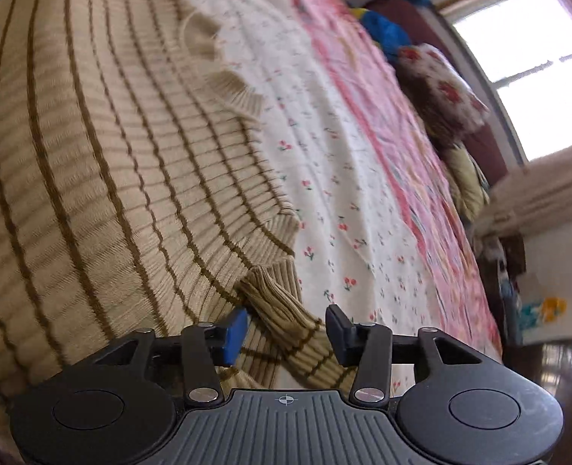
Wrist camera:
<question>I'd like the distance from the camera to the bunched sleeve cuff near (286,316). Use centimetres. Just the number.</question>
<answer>17.6</answer>
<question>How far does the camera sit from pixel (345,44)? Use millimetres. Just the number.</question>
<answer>583</answer>
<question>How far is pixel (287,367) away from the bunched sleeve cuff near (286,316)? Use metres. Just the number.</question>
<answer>0.043</answer>
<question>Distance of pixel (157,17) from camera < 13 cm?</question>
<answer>Nope</answer>
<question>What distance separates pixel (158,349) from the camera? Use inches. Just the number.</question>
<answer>3.0</answer>
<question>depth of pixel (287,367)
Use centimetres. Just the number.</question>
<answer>18.4</answer>
